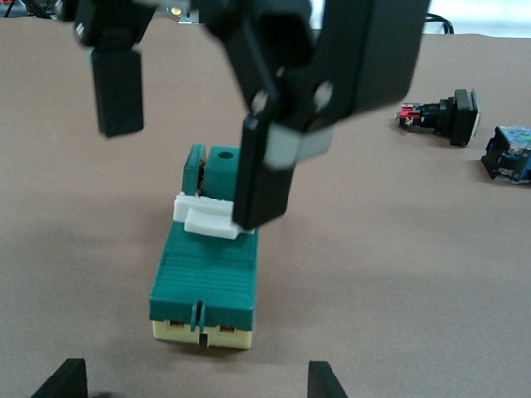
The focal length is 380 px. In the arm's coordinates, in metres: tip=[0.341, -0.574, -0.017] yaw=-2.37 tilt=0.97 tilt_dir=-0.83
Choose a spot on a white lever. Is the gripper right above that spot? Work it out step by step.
White lever: at (209, 216)
Where the gripper would land: (197, 382)
Gap right in the image ≈ 0.004 m
Gap up in the image ≈ 0.047 m
Image right, in the arm's axes = (cos(yaw), sin(yaw)) = (cos(-2.37), sin(-2.37)) = (-0.717, -0.697)
Image up, in the arm's axes = (-sin(yaw), cos(yaw)) = (0.697, -0.717)
Move = gap right × image right + gap up × image up = 0.004 × (-0.717, -0.697) + 0.047 × (0.697, -0.717) = (0.030, -0.036) m
New position = tip + move = (0.341, -0.574) + (0.030, -0.036) = (0.371, -0.610) m
Length of the move = √(0.030² + (-0.036)²) = 0.047 m
Lined up (within 0.02 m)? 0.047 ≥ 0.02, so no
